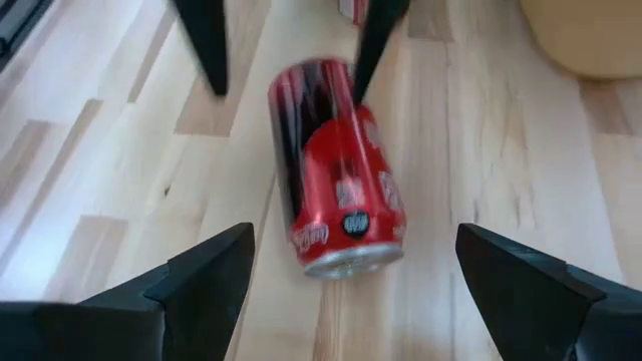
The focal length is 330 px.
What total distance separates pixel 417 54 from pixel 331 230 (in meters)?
0.196

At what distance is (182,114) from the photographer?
0.263m

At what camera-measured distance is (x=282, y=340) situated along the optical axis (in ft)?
0.623

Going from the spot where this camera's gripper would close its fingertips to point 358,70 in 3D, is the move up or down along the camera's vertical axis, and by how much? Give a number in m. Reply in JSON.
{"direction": "up", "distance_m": 0.068}

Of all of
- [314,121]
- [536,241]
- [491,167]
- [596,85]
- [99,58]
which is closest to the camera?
[314,121]

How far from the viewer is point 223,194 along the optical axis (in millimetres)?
231

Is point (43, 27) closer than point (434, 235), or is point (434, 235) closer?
point (434, 235)

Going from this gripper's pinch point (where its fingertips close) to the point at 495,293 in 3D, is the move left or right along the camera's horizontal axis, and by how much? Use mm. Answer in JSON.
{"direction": "right", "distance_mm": 35}

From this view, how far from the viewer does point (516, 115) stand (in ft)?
0.795

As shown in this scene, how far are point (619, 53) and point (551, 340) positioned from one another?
251mm

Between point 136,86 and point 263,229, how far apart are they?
177 mm

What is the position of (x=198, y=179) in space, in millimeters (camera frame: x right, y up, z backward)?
(-93, 2, -236)

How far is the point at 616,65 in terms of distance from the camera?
0.232m

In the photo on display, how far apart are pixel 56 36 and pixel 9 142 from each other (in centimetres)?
12.2

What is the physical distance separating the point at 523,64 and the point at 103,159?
1.120ft

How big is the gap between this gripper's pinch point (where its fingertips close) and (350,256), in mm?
44

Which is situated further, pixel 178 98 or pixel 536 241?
pixel 178 98

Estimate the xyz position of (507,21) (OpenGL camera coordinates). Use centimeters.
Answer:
(16.0, 14.2, -28.3)

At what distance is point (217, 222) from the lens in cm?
22.2

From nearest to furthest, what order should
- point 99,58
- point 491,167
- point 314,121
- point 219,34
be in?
1. point 219,34
2. point 314,121
3. point 491,167
4. point 99,58

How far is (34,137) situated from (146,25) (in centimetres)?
14.2

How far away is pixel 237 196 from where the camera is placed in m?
0.229

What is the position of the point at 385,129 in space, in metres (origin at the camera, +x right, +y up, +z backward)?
(0.045, 0.040, -0.245)

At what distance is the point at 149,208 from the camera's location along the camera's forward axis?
0.753 feet

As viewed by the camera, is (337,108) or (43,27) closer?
(337,108)

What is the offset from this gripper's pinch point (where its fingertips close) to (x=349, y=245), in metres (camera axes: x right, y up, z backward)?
(0.000, -0.010, -0.039)

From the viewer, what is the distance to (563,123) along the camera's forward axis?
237mm
